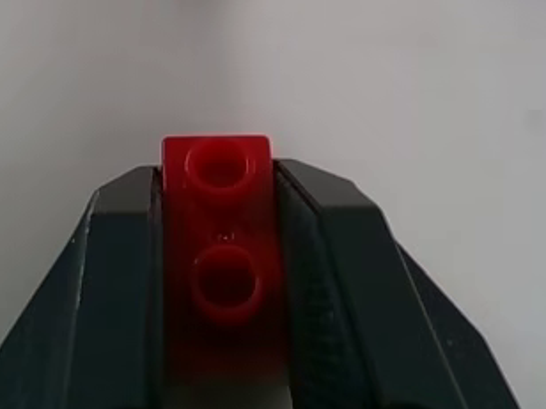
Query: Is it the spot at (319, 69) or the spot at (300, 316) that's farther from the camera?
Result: the spot at (319, 69)
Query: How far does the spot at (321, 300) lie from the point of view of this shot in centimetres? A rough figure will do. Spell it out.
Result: seven centimetres
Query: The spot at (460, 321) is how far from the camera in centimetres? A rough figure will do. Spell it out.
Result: seven centimetres
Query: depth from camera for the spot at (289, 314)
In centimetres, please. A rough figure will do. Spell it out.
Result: eight centimetres
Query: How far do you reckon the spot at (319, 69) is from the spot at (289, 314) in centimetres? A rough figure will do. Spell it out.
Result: six centimetres
